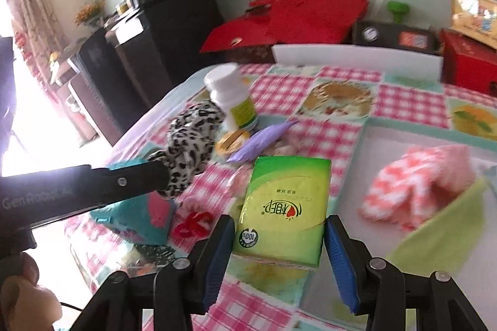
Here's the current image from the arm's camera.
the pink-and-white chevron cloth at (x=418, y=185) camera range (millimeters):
151
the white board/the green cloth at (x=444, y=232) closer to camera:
green cloth
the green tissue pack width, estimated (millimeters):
45
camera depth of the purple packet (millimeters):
271
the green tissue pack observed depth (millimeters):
119
